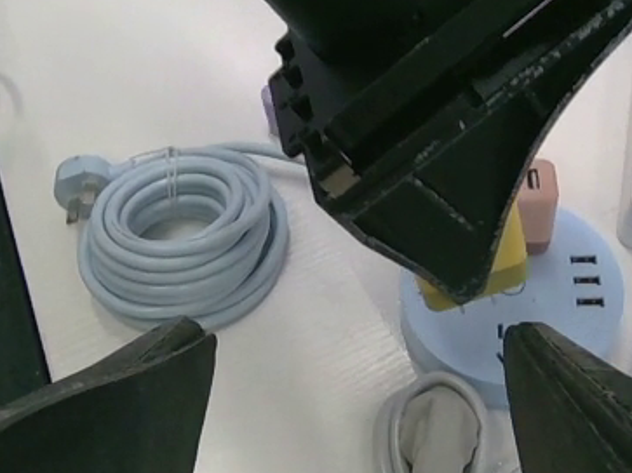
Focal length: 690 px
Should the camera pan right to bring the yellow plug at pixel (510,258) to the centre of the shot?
yes
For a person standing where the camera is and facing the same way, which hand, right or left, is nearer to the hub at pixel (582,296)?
right
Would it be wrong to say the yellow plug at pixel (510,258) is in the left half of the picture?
yes
